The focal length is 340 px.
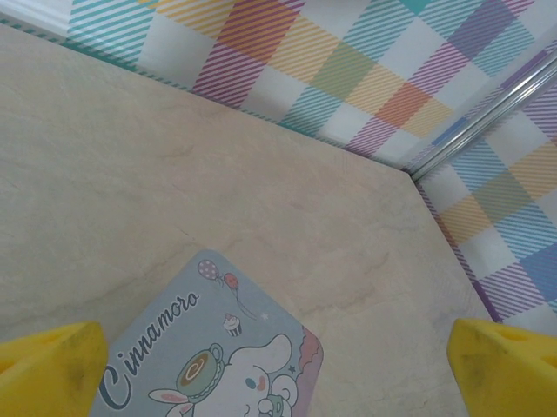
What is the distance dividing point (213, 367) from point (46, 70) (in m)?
0.38

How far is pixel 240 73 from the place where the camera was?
0.54 m

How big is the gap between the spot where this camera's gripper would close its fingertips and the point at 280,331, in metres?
0.17

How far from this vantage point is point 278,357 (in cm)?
24.3

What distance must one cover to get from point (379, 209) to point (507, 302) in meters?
0.34

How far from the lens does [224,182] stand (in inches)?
17.19

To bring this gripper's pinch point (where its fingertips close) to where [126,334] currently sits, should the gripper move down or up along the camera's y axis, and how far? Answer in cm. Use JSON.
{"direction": "down", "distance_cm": 3.7}

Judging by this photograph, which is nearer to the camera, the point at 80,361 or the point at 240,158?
the point at 80,361

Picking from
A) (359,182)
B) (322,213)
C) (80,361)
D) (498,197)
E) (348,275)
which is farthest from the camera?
(498,197)

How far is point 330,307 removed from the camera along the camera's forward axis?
0.41 metres

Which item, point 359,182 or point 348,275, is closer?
point 348,275

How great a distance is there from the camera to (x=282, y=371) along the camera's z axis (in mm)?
239

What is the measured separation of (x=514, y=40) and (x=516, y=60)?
57 mm

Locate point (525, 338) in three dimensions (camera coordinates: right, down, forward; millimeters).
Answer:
(57, 29, 76)

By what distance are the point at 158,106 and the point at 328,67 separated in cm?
28.9

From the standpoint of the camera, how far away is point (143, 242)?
1.059 feet

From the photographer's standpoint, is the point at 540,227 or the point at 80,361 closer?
the point at 80,361

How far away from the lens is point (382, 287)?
496 millimetres

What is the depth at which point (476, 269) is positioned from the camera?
74.1 centimetres

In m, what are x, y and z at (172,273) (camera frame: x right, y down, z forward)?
(-0.095, 0.060, 0.321)

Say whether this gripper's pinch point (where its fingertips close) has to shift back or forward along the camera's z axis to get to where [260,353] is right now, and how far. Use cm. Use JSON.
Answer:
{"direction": "forward", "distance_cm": 14.5}

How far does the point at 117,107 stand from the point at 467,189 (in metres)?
0.74

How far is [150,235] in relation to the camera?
13.05 inches

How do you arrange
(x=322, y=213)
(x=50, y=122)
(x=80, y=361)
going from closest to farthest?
(x=80, y=361) → (x=50, y=122) → (x=322, y=213)

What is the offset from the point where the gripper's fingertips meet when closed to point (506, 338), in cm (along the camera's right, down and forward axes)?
(5.2, -0.6, -1.6)

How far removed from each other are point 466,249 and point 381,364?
0.48 meters

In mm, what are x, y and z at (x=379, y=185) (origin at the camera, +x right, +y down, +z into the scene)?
(218, -50, 700)
